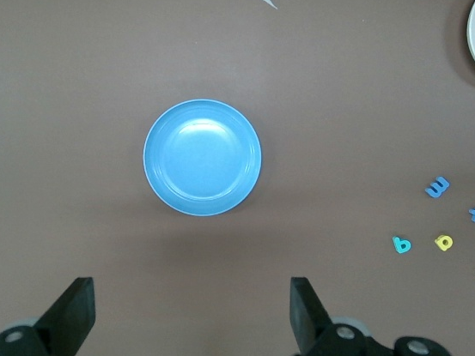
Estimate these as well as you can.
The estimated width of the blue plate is 195 mm.
